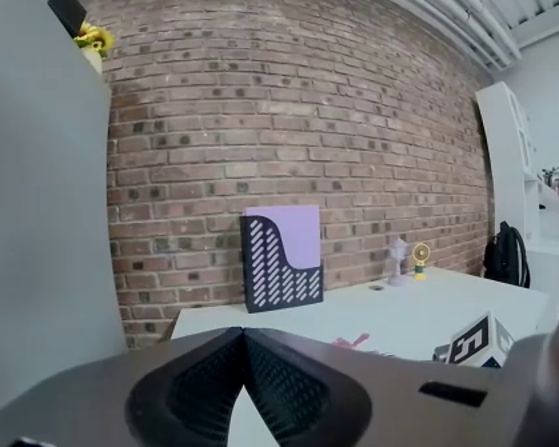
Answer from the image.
Input: i need the depth for pixel [146, 236]
Output: 57 cm
Input: i need the depth for pixel [186, 102]
Output: 60 cm
Input: i need the depth for pixel [374, 164]
Output: 84 cm
Input: i need the depth for pixel [307, 288]
Output: 66 cm
Input: i need the depth for pixel [175, 44]
Output: 57 cm
Input: i need the depth for pixel [350, 282]
Output: 82 cm
Input: Could you estimate how far pixel [164, 180] is from the camera?
Output: 59 cm
